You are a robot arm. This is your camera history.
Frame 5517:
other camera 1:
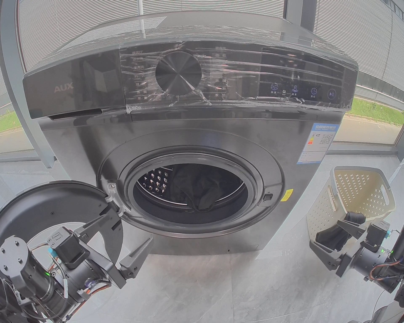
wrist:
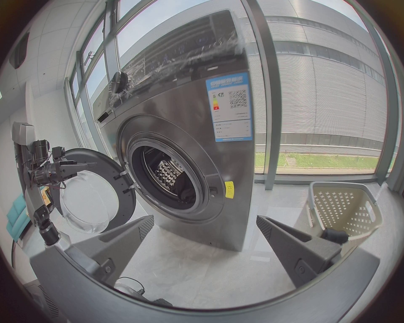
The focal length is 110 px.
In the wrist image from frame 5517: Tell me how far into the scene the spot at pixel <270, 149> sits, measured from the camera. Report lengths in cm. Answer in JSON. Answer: {"answer_cm": 66.3}
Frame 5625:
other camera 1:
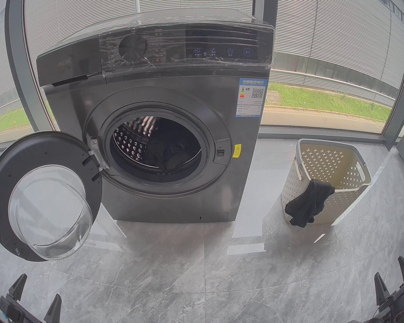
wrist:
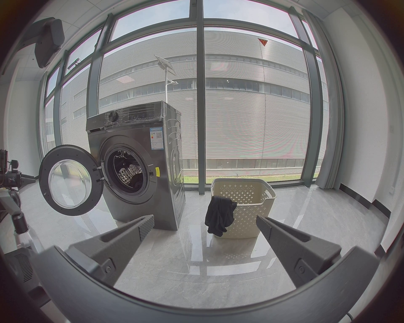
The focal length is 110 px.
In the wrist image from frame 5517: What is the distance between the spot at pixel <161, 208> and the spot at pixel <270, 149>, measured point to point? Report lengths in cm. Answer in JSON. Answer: {"answer_cm": 74.0}
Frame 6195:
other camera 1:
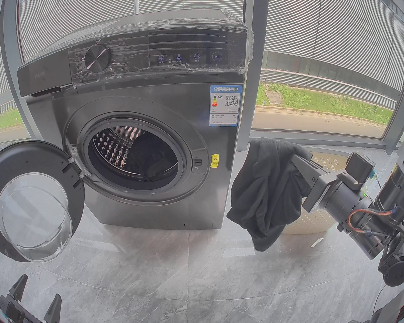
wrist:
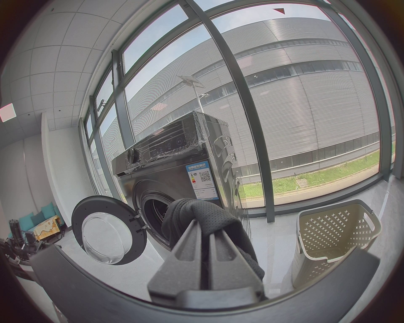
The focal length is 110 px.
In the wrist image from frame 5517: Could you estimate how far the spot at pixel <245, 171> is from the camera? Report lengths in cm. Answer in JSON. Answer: {"answer_cm": 21.6}
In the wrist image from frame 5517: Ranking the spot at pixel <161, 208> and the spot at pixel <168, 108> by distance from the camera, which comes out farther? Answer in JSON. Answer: {"answer": "spot at pixel <161, 208>"}
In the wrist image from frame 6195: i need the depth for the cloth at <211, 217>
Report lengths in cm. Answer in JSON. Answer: {"answer_cm": 8.0}
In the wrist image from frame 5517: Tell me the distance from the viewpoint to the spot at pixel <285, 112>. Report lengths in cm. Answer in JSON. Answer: {"answer_cm": 58.6}
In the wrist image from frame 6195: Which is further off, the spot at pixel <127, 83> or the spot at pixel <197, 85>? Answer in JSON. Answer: {"answer": "spot at pixel <127, 83>"}
